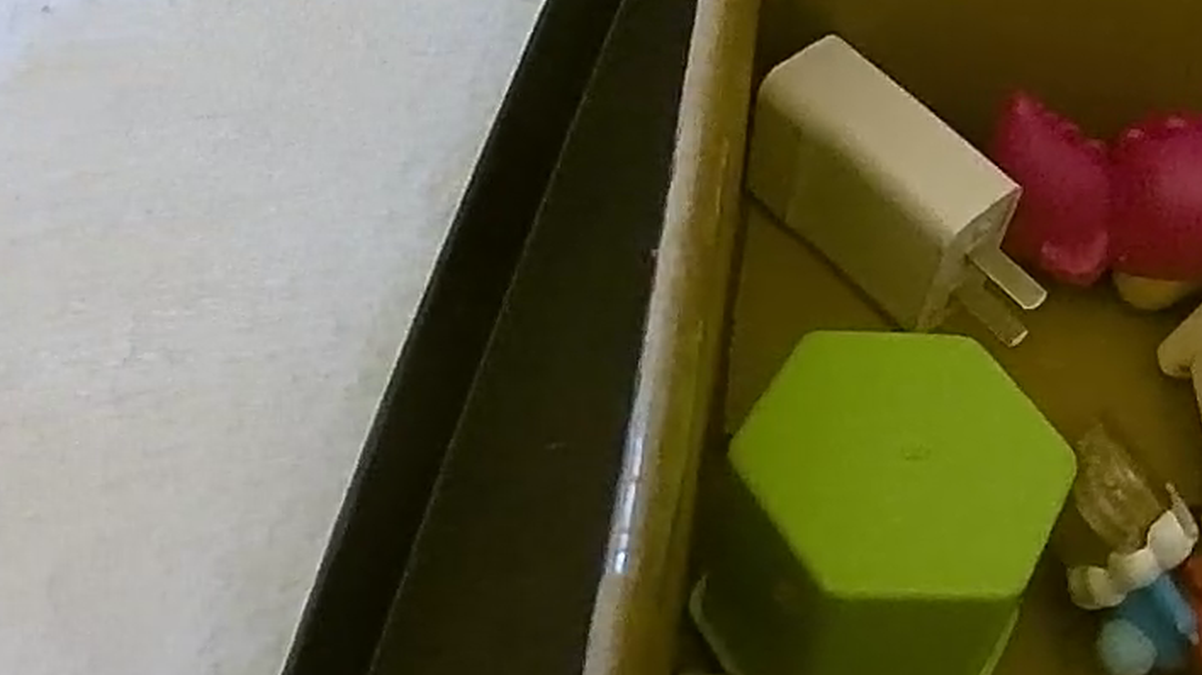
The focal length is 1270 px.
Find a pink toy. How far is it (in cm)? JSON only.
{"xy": [1185, 202], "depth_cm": 19.1}
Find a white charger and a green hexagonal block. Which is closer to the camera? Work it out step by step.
White charger: pixel (854, 165), depth: about 19.6 cm
Green hexagonal block: pixel (892, 494), depth: about 16.1 cm
Compare the depths: 16.1 < 19.6
Answer: green hexagonal block
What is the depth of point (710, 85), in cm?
14.5
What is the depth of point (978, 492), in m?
0.160
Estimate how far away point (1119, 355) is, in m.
0.213
